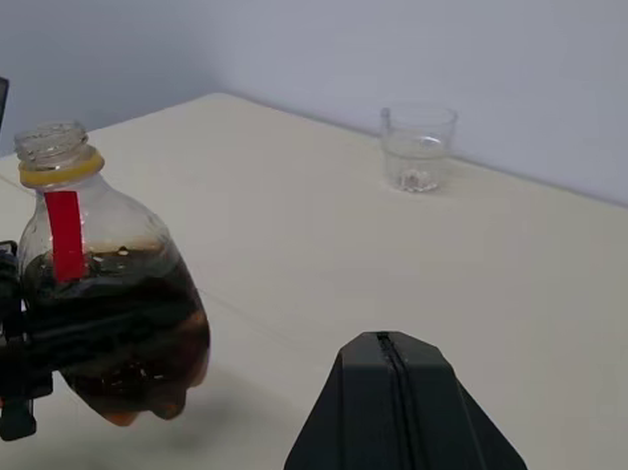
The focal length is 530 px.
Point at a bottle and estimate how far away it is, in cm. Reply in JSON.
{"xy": [112, 251], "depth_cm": 22.3}
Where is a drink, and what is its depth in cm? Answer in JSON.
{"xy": [144, 377], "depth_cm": 24.7}
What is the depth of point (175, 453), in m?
0.301
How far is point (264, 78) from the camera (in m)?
0.764
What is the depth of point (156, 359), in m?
0.243
